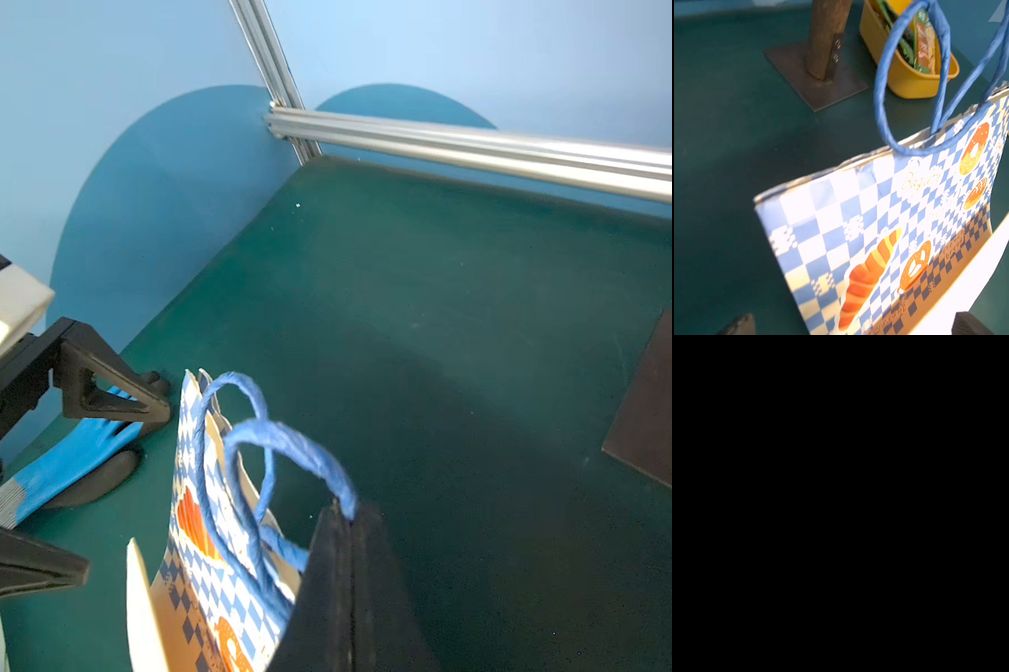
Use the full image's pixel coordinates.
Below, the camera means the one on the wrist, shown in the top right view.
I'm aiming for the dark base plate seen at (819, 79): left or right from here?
left

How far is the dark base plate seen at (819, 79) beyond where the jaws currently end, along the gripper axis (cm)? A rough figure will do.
34 cm

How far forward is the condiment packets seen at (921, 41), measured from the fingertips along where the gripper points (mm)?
392 mm

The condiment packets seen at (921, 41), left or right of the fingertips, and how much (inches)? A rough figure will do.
5 in right

